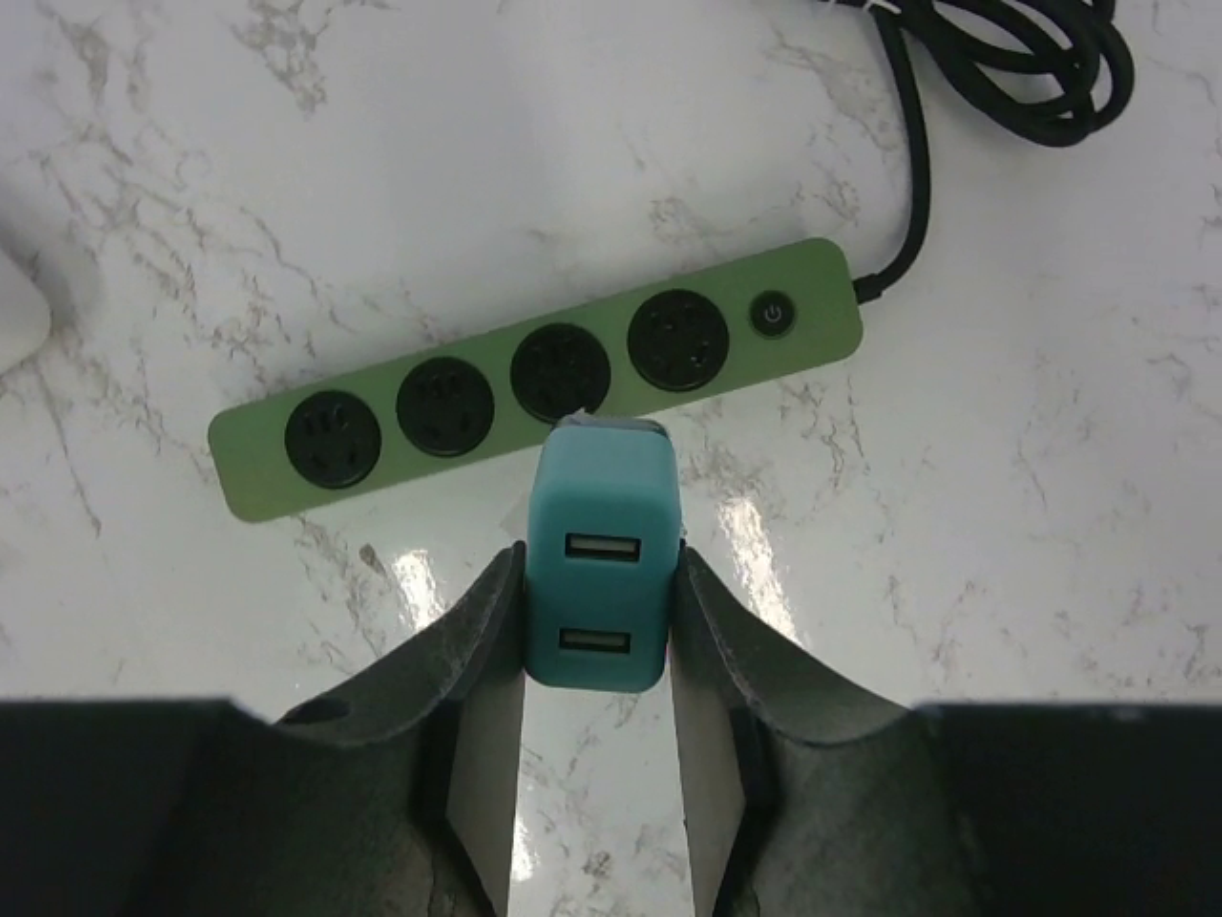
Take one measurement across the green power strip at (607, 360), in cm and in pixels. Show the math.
Real size: about 24.6 cm
Edges: (219, 471), (852, 291)
Size in the image = sqrt((852 - 219)^2 + (471 - 291)^2) = 658 px
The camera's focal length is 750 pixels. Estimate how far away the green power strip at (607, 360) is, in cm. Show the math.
Distance = focal length * real size / size in the image = 750 * 24.6 / 658 = 28.0 cm
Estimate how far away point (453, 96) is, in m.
0.298
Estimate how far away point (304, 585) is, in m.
0.316
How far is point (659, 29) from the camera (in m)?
0.293
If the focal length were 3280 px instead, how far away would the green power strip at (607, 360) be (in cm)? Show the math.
Distance = focal length * real size / size in the image = 3280 * 24.6 / 658 = 122.6 cm
